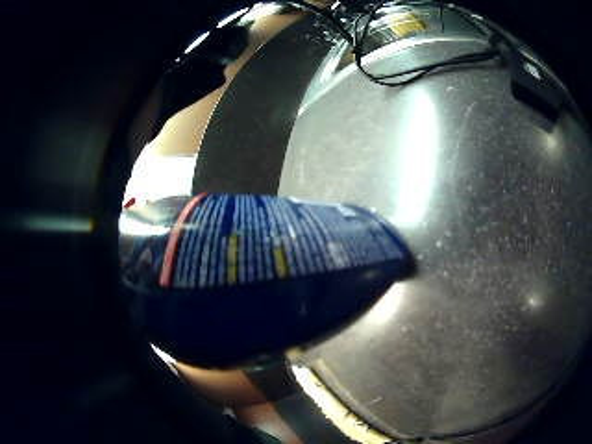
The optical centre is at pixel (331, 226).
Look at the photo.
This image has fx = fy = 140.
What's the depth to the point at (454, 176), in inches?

about 2.3 inches

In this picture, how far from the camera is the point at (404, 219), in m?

about 0.086 metres

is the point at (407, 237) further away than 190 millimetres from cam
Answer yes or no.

no

